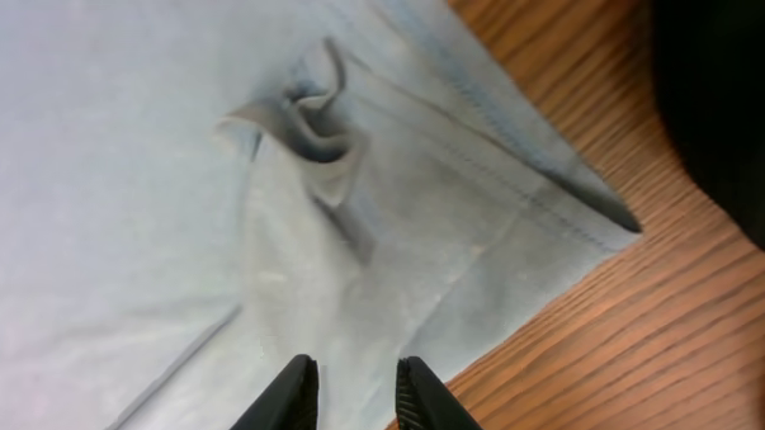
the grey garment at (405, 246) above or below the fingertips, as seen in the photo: Above.
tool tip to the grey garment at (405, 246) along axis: 7.5 centimeters.
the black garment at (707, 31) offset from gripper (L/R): Right by 10.1 centimeters.
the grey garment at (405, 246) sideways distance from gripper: Right by 2.0 centimeters.
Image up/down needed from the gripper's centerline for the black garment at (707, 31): Up.
